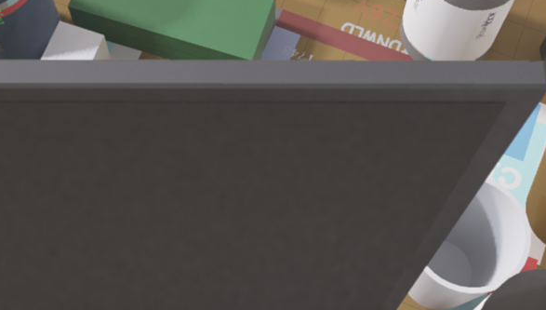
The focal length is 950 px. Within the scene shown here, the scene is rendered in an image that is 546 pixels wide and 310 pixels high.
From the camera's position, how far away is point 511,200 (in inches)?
21.50

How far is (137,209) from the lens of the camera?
0.331 meters

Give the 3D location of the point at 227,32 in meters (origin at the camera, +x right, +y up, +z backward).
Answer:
(-0.031, 0.084, -0.648)

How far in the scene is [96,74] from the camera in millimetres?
239

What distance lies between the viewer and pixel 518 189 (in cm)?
65.1

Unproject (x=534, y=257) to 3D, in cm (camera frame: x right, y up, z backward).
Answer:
(17.4, -6.8, -63.4)

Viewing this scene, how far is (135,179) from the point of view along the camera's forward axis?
0.989 feet

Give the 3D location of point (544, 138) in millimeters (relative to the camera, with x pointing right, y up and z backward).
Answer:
(191, 12, -665)

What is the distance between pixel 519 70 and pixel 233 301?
260mm

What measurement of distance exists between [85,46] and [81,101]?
0.412 meters

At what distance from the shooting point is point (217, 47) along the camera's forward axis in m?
0.644

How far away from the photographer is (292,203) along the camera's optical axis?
32.6cm

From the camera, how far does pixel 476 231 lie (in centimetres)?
59.9

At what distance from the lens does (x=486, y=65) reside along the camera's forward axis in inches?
9.55
